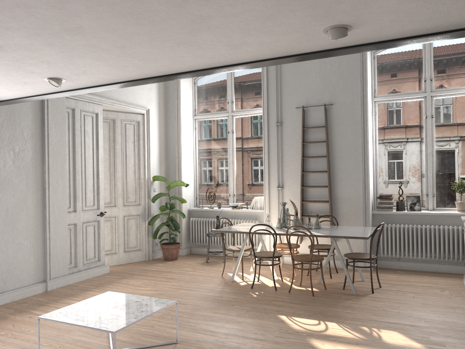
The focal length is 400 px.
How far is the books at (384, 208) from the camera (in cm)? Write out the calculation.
Endpoints: (376, 207), (393, 208)
Real size ≈ 28.1 cm
Size in pixels = √((393 − 376)² + (208 − 207)²) = 17 px
Depth = focal length × real size / size in pixels = 400 × 28.1 / 17 = 661.2 cm
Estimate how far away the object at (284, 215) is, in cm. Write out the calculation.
Endpoints: (282, 201), (284, 227)
Real size ≈ 40.7 cm
Size in pixels = √((284 − 282)² + (227 − 201)²) = 26 px
Depth = focal length × real size / size in pixels = 400 × 40.7 / 26 = 626.2 cm
